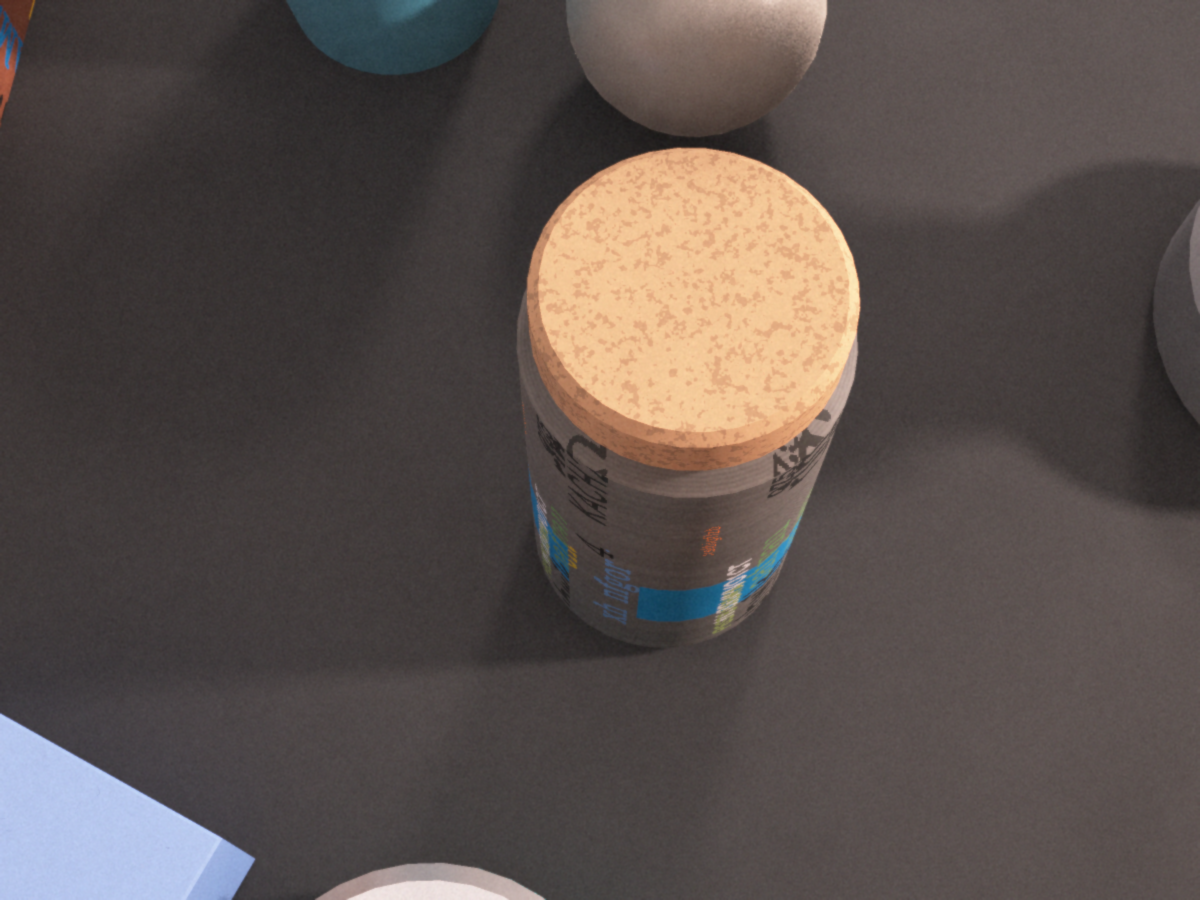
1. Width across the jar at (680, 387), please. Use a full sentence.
The breadth of the jar at (680, 387) is about 6 centimetres.
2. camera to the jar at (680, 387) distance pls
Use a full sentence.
The jar at (680, 387) lies at roughly 27 centimetres from the camera.
